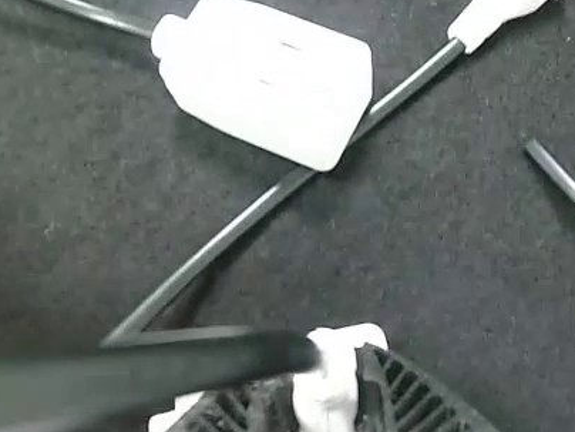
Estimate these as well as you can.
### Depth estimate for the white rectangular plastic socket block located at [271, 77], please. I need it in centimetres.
15.8 cm

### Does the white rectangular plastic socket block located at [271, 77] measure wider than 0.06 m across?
No

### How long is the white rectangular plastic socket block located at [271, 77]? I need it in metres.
0.058 m

